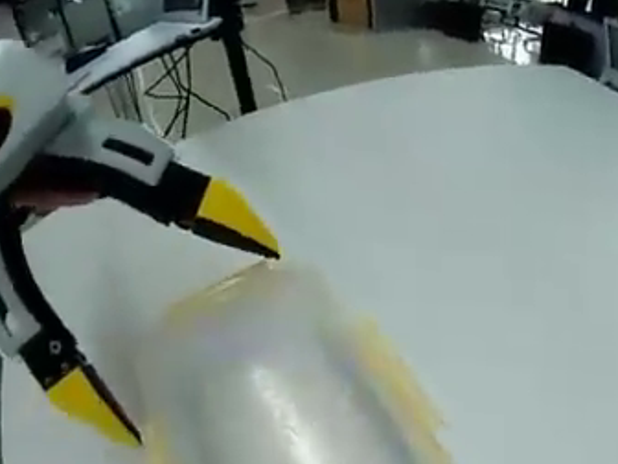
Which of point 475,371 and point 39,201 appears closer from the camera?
point 39,201

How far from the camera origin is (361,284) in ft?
0.94

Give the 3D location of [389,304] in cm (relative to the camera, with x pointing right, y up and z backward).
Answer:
(5.7, -5.1, -26.8)

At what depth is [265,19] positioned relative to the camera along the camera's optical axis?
5.75 meters

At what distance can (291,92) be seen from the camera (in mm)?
2751

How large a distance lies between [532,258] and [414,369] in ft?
0.50

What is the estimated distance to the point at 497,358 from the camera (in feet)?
0.73

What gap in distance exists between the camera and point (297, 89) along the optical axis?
2.80 meters

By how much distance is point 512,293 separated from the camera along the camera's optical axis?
0.859 feet

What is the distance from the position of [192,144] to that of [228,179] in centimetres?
14.3

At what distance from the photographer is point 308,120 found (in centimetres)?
52.7

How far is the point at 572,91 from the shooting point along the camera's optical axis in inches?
25.31

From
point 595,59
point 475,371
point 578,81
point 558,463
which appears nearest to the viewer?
point 558,463

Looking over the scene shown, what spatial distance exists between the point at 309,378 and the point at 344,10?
5193 millimetres

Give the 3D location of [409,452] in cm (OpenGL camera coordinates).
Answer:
(5.6, -12.1, -18.5)

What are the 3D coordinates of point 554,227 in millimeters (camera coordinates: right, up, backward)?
(228, 18, -315)

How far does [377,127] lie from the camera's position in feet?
1.59

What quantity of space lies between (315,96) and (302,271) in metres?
0.39

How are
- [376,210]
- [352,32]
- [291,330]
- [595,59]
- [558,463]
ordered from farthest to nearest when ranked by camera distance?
[352,32] → [595,59] → [376,210] → [291,330] → [558,463]

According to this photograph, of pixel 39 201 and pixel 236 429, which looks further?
pixel 236 429

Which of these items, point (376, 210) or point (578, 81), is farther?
point (578, 81)

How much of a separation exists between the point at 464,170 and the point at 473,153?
44mm

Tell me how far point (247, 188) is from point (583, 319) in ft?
1.11
